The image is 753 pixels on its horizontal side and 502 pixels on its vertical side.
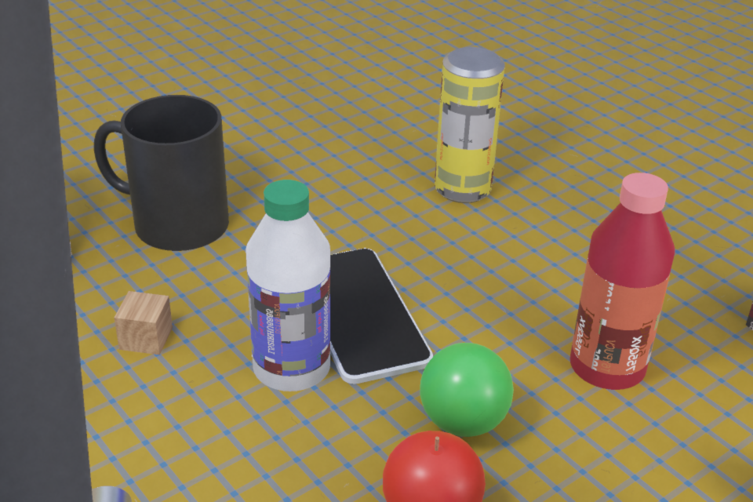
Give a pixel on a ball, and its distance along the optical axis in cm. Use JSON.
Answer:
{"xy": [466, 389], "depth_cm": 71.9}

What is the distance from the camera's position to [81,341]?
0.828m

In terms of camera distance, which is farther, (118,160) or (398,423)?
(118,160)

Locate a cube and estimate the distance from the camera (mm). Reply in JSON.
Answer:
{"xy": [143, 322], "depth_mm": 801}

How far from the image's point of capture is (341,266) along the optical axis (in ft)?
2.942

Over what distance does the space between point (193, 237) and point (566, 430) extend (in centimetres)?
35.4

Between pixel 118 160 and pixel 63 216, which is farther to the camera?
pixel 118 160

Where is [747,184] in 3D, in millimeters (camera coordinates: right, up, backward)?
(351, 63, -1025)

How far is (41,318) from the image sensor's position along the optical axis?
0.327 meters

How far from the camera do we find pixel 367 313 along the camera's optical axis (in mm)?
850

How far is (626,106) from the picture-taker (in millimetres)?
1140

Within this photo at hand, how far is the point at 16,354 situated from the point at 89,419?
460 millimetres

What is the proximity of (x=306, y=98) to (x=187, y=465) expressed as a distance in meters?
0.509

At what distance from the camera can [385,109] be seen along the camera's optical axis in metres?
1.122

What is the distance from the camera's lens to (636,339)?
0.771 metres

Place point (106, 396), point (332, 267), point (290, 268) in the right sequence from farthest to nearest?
point (332, 267) → point (106, 396) → point (290, 268)

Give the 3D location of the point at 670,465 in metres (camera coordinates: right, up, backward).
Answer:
(0.201, -0.147, -0.742)

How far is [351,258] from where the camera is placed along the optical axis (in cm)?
90.5

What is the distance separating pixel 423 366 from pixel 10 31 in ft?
1.841
